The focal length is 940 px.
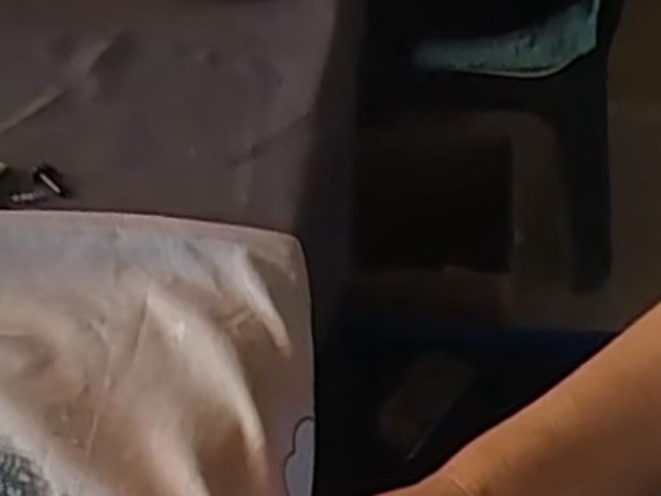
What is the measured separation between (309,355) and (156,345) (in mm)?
83

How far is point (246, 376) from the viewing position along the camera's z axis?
481 mm

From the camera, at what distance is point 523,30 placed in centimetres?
103.9

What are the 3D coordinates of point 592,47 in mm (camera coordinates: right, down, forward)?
(287, -219, 1011)

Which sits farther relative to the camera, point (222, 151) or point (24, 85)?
point (24, 85)

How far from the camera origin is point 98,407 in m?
0.467

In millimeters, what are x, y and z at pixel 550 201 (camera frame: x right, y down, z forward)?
(262, -55, 1107)

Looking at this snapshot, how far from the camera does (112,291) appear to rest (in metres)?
0.526

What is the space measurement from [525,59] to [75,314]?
67.1cm

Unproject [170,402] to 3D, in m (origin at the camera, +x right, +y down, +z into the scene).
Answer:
(-0.077, 0.075, 0.463)

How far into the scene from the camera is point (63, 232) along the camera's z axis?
550mm

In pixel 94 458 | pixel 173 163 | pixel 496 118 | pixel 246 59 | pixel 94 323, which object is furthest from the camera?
pixel 496 118

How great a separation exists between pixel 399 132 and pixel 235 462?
0.635m

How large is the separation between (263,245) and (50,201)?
0.456ft

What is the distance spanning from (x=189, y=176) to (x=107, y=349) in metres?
0.141

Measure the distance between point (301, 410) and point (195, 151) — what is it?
21.4 centimetres

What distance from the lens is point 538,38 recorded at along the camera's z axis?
3.357 feet

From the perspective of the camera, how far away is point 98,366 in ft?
1.604

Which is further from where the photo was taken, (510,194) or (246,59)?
(510,194)

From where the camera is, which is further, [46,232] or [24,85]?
[24,85]

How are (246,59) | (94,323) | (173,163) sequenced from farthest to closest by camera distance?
(246,59), (173,163), (94,323)

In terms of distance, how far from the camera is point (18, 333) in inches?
19.91

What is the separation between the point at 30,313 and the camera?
51.7 cm
